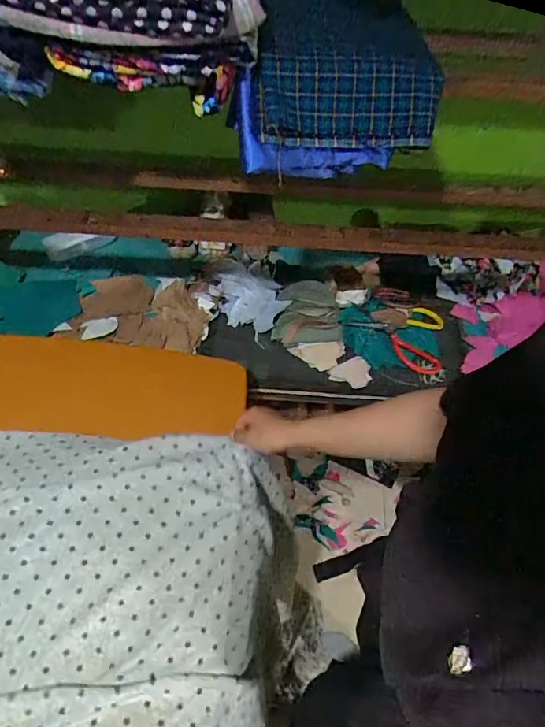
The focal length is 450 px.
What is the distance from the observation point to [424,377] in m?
0.855

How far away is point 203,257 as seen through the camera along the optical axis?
1.046 meters

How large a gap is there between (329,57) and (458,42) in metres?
0.152

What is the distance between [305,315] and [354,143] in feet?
1.233

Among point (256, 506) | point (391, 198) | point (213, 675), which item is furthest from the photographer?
point (391, 198)

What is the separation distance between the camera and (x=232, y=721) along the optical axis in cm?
49.6

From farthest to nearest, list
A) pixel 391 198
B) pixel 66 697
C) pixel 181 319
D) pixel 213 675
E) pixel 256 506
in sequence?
1. pixel 391 198
2. pixel 181 319
3. pixel 256 506
4. pixel 213 675
5. pixel 66 697

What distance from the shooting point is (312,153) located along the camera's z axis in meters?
0.555

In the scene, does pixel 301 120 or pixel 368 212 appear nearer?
pixel 301 120

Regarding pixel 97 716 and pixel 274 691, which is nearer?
pixel 97 716

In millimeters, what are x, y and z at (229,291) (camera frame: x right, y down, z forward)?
(-88, -148, 922)

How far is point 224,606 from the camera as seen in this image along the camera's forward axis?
53.0 centimetres

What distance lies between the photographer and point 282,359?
0.873 metres

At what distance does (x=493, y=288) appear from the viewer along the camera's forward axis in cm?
94.5

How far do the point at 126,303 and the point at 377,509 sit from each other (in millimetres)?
924

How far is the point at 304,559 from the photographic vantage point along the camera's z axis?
4.139ft

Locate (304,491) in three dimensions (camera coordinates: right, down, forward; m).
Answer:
(0.096, 0.387, 1.357)

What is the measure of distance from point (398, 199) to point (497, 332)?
0.365 m

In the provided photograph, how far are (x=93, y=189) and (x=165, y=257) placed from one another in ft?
0.702

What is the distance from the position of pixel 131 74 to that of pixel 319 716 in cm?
94.1

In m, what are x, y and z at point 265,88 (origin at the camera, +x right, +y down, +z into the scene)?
(-0.007, -0.308, 0.502)

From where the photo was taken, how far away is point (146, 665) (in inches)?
18.48

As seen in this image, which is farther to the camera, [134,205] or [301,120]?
[134,205]
